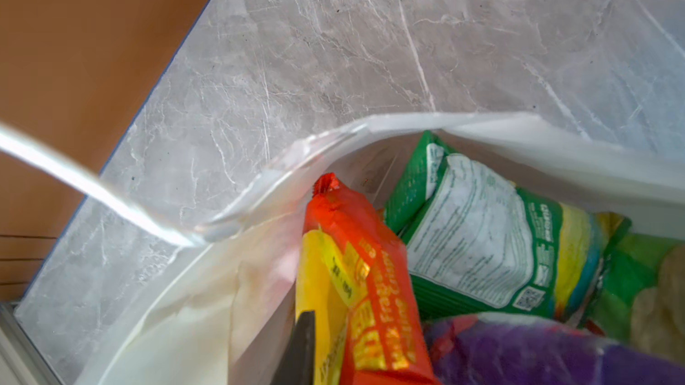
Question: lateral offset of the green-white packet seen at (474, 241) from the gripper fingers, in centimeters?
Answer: 6.1 to the right

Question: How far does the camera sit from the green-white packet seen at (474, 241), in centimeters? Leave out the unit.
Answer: 12.9

